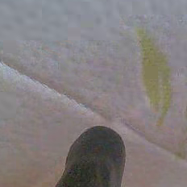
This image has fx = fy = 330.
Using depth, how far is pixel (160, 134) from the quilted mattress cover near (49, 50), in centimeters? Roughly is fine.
Approx. 7cm.
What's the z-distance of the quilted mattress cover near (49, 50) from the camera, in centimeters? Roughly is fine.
Approx. 13cm.
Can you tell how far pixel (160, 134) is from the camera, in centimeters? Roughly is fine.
Approx. 17cm.
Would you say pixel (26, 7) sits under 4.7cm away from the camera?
No.
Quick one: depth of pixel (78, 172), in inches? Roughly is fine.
Approx. 3in.
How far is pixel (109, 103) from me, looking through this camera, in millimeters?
Approx. 149mm.
